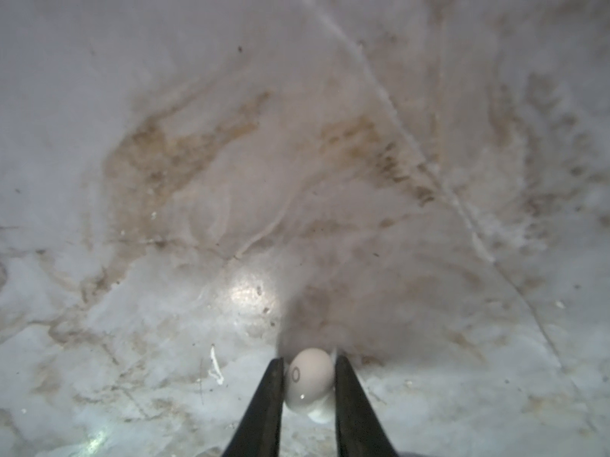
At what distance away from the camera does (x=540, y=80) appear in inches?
2.32

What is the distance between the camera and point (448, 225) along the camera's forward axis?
73mm

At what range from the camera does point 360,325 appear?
8.9cm

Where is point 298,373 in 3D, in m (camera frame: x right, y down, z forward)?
(-0.002, 0.045, 0.086)

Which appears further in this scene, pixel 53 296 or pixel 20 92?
pixel 53 296

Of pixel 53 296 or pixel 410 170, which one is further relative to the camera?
pixel 53 296

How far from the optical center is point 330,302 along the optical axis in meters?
0.087

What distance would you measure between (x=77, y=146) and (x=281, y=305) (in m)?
0.079

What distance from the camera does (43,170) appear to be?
0.272 feet

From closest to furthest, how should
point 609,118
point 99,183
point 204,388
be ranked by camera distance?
point 609,118 < point 99,183 < point 204,388

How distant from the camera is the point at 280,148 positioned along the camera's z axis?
2.82 inches

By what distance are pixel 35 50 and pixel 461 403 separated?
0.172m

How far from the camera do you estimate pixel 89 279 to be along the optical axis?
0.314 feet

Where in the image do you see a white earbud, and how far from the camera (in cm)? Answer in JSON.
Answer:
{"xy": [311, 376], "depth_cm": 8.5}

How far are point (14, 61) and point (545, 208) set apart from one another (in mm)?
152

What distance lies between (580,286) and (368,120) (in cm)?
7.8

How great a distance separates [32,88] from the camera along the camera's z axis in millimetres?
74

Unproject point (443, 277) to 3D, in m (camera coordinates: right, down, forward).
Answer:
(0.043, 0.014, 0.079)
